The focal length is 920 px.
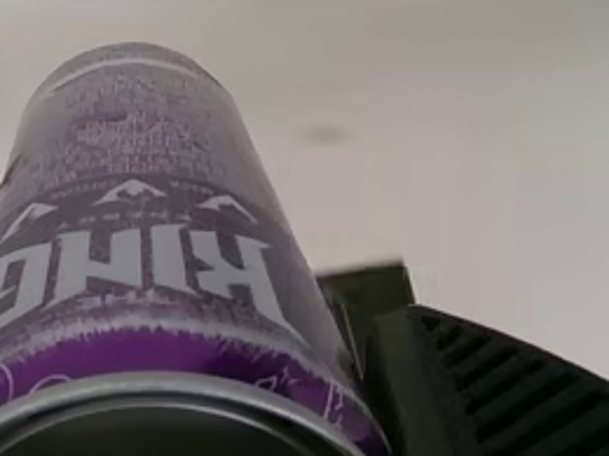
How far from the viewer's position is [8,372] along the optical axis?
90 mm

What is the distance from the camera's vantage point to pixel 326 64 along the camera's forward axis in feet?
1.28

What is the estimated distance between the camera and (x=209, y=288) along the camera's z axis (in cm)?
10.1

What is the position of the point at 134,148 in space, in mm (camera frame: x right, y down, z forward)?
(-25, -12, 135)

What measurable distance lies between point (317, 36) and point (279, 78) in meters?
0.03

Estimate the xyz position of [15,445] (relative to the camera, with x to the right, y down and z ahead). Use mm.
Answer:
(-29, 22, 87)

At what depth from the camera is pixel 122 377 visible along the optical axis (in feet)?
0.29

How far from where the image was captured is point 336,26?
0.40m

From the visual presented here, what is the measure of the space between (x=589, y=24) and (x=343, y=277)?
179 mm

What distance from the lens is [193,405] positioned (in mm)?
89

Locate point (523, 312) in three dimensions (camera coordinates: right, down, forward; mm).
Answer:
(91, 36, 392)

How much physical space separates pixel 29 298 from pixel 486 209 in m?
0.32

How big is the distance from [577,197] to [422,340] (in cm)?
31.9

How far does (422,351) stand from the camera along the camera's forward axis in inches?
4.45

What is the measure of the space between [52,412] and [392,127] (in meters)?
0.32

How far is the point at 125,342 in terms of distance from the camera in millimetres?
91

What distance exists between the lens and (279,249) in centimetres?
12.1

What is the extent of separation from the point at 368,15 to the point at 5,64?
0.16 meters
